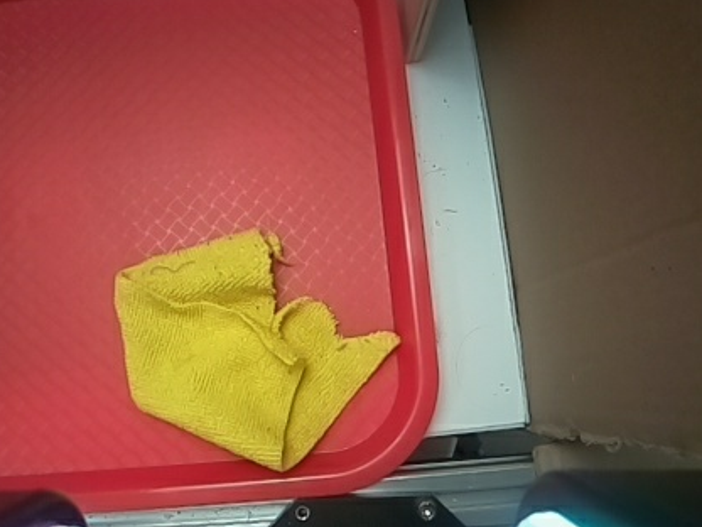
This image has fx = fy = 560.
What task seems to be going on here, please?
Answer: Possibly picking up or folding a cloth.
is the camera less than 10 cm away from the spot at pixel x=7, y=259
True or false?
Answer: false
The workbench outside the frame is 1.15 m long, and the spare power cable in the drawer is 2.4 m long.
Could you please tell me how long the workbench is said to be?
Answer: The workbench is said to be 1.15 m long.
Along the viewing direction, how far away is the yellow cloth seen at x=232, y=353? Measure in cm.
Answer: 29.9 cm
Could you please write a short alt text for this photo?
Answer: A crumpled yellow cloth lies near the rounded corner of a red tray.
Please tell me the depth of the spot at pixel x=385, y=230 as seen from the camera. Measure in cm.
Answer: 33.4 cm
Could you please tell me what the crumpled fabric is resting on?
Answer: The yellow cloth is resting on the red tray.
